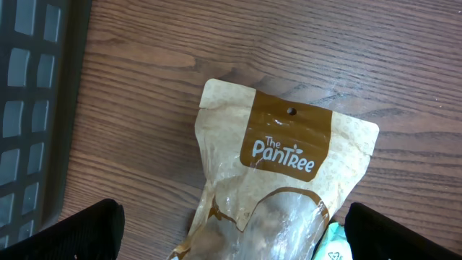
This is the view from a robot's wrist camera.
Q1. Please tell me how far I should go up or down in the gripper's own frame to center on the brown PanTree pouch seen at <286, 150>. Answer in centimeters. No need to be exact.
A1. The up/down move of the end effector in its own frame that lines it up with the brown PanTree pouch seen at <286, 150> is 2 centimeters down.

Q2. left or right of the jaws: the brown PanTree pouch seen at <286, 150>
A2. Looks like right.

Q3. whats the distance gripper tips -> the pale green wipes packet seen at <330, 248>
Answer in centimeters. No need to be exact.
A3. I'd put it at 16 centimeters.

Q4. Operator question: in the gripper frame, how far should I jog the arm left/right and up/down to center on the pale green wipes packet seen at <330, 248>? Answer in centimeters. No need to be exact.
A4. Move 9 centimeters to the right and 11 centimeters down.

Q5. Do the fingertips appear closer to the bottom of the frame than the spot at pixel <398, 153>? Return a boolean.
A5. True.

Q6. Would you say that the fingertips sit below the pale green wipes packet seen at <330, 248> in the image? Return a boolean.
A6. False.

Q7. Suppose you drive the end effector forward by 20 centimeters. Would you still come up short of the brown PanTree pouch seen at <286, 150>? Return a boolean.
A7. false

